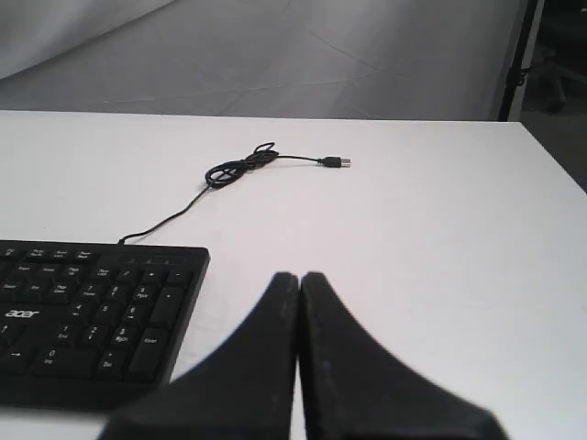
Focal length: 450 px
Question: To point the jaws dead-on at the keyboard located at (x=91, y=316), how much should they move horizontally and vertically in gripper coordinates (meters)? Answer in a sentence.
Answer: Move the gripper 0.134 meters to the left and 0.105 meters down.

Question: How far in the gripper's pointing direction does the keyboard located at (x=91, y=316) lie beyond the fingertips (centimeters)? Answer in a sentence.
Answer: For the fingertips to be even with the keyboard located at (x=91, y=316), the arm must advance 16.0 centimeters.

